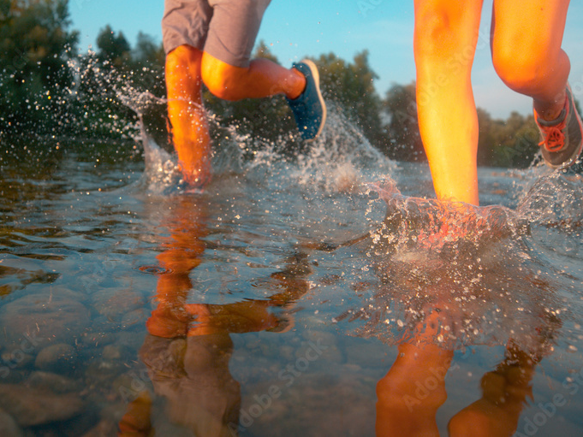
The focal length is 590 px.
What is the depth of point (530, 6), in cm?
89.9
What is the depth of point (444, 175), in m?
0.95
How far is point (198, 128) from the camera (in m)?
1.63
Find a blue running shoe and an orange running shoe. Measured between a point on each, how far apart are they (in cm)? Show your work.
Blue running shoe: at (308, 103), depth: about 176.2 cm
Orange running shoe: at (562, 135), depth: about 122.5 cm
Gap in the image plane: about 45.9 cm
Depth gap = 176.2 - 122.5 = 53.7 cm
Total distance = sqrt(gap in the image plane^2 + depth gap^2) = sqrt(45.9^2 + 53.7^2) = 70.6 cm
